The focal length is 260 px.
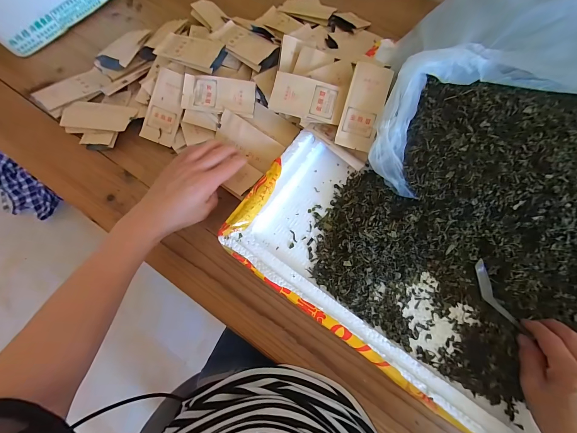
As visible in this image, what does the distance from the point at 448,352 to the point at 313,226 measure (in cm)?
23.2

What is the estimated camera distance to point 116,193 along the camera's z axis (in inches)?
15.39

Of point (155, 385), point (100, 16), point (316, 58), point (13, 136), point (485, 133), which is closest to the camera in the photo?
point (485, 133)

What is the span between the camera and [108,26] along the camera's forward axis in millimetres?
496

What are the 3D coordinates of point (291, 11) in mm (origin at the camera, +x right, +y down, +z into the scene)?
(7, -395, 498)

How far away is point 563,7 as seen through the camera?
1.258 ft

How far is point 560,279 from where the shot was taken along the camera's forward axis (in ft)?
1.08

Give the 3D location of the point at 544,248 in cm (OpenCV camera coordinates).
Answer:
(31.4, 3.9, 31.7)

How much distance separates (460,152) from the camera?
1.040ft

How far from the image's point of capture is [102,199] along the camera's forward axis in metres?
0.39

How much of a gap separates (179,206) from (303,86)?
0.23 m

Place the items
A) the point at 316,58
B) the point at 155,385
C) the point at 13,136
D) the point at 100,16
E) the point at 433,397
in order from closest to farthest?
the point at 433,397 < the point at 316,58 < the point at 13,136 < the point at 100,16 < the point at 155,385

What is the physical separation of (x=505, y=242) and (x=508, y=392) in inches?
7.25

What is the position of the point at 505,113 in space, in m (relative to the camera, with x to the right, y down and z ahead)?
(0.272, -0.130, 0.324)

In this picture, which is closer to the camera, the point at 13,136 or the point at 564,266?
the point at 564,266

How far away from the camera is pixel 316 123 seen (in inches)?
14.92

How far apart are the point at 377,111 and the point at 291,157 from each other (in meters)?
0.13

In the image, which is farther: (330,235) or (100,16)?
(100,16)

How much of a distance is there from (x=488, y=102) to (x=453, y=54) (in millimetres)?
84

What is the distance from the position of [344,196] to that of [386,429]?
302mm

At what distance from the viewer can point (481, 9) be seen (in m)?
0.37

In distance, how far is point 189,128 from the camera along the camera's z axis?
0.41m
